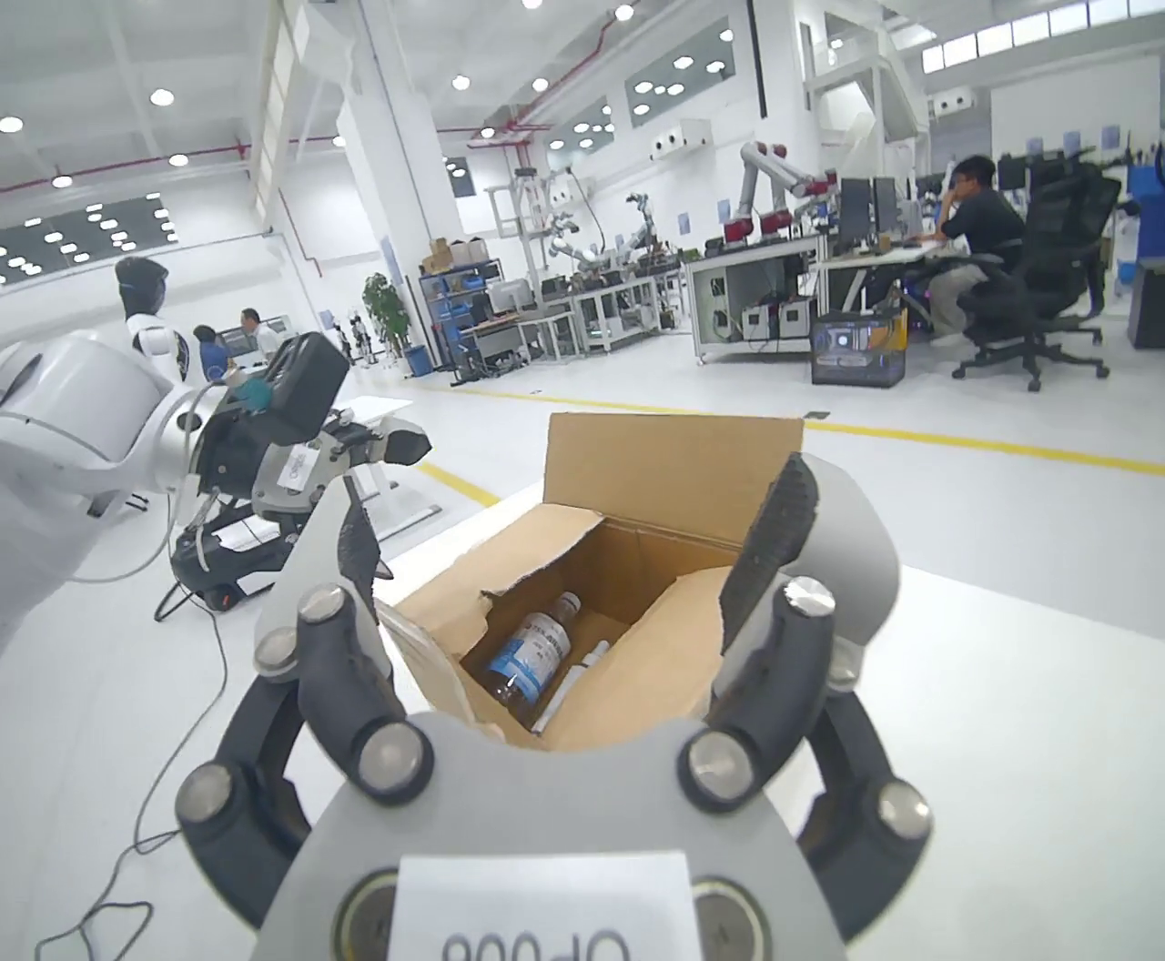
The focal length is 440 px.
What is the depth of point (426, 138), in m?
4.852
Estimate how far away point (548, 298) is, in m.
5.383
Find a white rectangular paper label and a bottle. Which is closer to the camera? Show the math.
White rectangular paper label: at (576, 905), depth: about 4.5 cm
Bottle: at (531, 655), depth: about 45.2 cm
Depths: 4.5 < 45.2
Closer to the camera: white rectangular paper label
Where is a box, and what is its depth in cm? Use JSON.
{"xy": [649, 505], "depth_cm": 42.0}
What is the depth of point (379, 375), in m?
6.168
